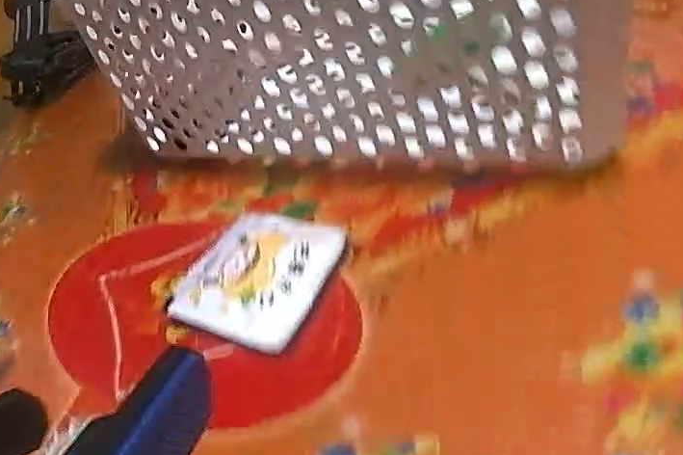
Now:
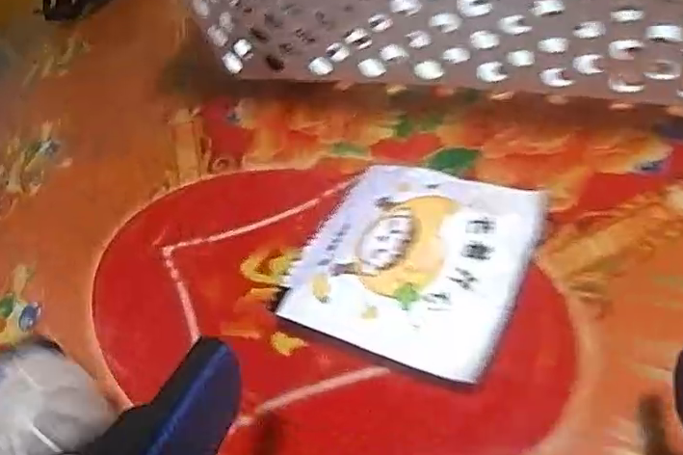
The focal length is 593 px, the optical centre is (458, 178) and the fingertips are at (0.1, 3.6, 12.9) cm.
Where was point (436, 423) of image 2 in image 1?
[257, 378]
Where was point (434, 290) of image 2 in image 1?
[265, 294]
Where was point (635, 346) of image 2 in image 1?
[403, 331]
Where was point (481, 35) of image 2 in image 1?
[315, 120]
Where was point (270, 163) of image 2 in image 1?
[176, 217]
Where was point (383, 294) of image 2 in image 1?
[233, 298]
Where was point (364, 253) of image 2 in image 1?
[224, 272]
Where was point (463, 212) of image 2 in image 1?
[292, 243]
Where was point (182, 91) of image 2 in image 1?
[119, 165]
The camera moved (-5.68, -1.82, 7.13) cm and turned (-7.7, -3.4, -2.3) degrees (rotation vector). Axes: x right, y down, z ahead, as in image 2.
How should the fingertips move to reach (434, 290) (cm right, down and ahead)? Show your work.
Same point in image 1: (265, 294)
Lens distortion: too large to triangulate
Depth ≈ 15.8 cm
Right of the camera = (x − centre x) × depth / focal length = (434 − 458) × 15.8 / 593 = -0.6 cm
Down from the camera = (y − centre y) × depth / focal length = (290 − 178) × 15.8 / 593 = 3.0 cm
From the fingertips = (right, down, depth) − fingertips = (-0.6, 3.0, 15.8) − (0.1, 3.6, 12.9) = (-0.7, -0.6, 2.9) cm
Would closing now pinch that exact spot? no
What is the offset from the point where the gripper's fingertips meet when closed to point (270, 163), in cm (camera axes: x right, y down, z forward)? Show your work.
Same point in image 1: (176, 217)
Lens distortion: too large to triangulate
Depth ≈ 22.3 cm
Right of the camera ≈ -7.3 cm
Down from the camera ≈ -0.6 cm
From the fingertips = (right, down, depth) − fingertips = (-7.3, -0.6, 22.3) − (0.1, 3.6, 12.9) = (-7.4, -4.2, 9.4) cm
Would closing now pinch that exact spot? no
